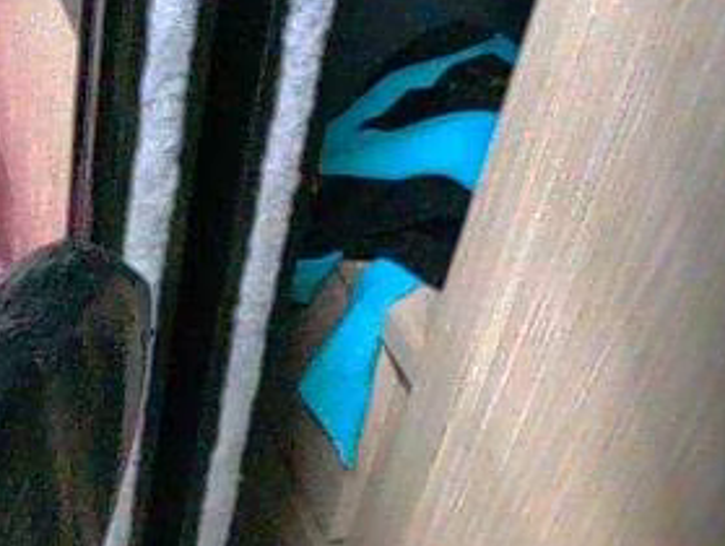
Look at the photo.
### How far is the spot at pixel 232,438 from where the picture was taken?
roughly 36.4 cm

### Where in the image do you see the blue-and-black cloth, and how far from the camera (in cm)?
391,146, 50.1 cm

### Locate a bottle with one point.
This photo doesn't show any bottle.

